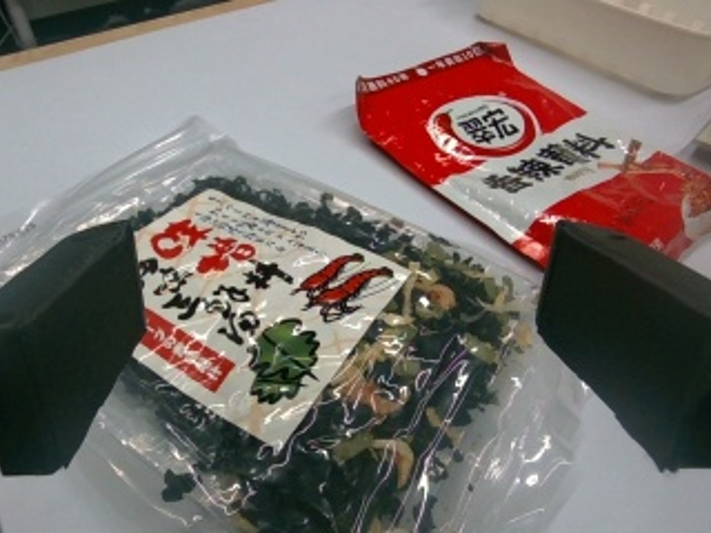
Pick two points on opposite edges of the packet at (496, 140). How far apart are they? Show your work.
Physical size ≈ 21.0 cm
Opposite edges: (386, 75), (682, 250)
Size in pixels = sqrt((682 - 386)^2 + (250 - 75)^2) = 344 px
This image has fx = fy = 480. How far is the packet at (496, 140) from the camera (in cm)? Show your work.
Depth = focal length * physical size / size in pixels = 480 * 21.0 / 344 = 29.3 cm
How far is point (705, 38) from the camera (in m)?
0.33
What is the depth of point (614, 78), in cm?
39.0
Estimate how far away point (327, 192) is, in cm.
26.7
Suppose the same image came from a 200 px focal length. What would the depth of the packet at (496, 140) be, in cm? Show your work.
Depth = focal length * physical size / size in pixels = 200 * 21.0 / 344 = 12.2 cm
